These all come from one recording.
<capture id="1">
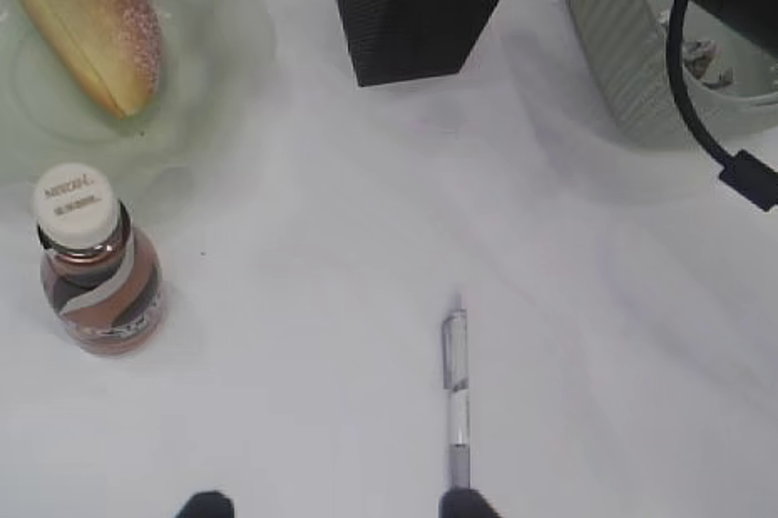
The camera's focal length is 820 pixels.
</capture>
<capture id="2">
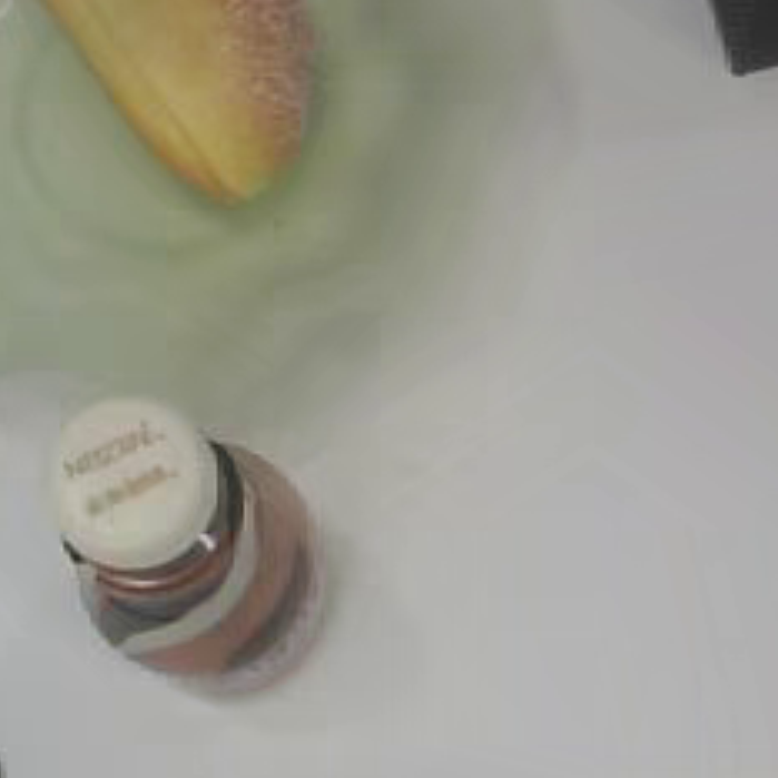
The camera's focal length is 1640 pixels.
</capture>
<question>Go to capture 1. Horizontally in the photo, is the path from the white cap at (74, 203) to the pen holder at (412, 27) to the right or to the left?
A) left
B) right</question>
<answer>B</answer>
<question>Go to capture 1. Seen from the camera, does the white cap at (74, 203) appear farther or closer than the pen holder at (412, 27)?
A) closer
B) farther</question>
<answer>A</answer>
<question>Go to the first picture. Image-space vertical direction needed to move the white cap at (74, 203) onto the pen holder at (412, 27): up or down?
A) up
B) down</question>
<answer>A</answer>
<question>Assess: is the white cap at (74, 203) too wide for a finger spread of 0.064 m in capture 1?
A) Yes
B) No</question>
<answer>B</answer>
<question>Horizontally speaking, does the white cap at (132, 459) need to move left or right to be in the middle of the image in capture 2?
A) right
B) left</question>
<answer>A</answer>
